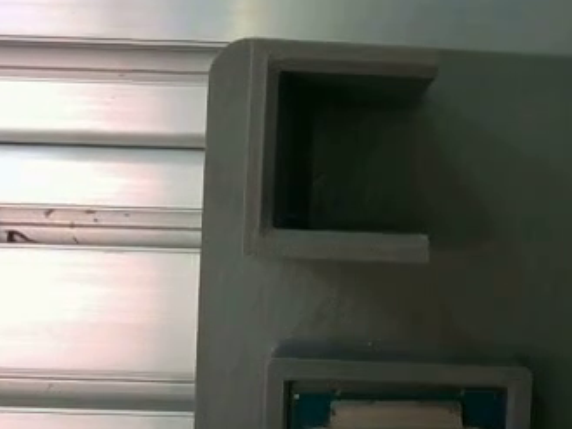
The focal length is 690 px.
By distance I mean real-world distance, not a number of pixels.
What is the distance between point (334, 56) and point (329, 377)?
2.65 inches

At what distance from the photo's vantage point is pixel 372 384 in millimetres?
146

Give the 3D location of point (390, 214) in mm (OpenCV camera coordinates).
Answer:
(24, 0, 158)

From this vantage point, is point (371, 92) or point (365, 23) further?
point (365, 23)

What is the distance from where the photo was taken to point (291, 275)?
0.524 feet

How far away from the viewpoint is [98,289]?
17.0 cm

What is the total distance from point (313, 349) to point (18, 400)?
0.075 metres

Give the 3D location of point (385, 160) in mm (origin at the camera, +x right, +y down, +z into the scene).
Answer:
(23, -12, 158)

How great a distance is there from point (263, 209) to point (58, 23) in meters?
0.081

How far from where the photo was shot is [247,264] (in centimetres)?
16.1

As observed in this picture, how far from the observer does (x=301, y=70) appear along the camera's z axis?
12.5 centimetres

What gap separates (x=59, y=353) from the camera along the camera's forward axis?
171mm

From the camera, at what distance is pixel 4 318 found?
0.172m

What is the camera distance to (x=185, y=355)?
0.168 m

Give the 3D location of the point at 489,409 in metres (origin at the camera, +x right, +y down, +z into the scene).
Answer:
(0.045, 0.043, 0.147)

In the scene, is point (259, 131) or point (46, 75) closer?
point (259, 131)

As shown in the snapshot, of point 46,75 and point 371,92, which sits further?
point 46,75

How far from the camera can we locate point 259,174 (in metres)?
0.123

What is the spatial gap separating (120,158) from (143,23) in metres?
0.033
